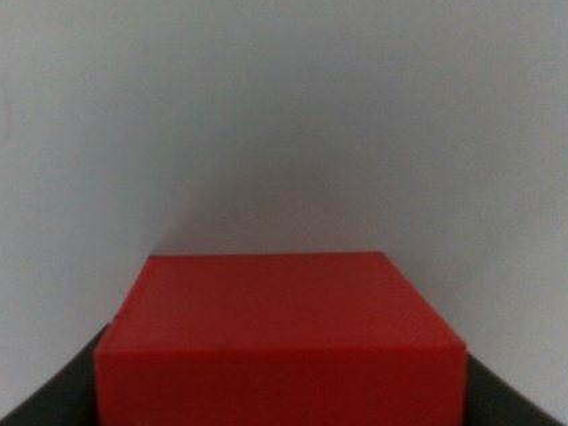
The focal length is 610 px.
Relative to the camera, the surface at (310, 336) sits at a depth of 9.2 cm.
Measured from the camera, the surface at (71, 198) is 12.2 cm away.
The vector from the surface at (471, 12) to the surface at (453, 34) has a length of 0.5 cm.
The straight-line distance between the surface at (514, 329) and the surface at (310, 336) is 6.2 cm.
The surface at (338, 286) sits 11.3 cm from the camera.
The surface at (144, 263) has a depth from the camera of 12.6 cm.
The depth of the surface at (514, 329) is 13.5 cm.
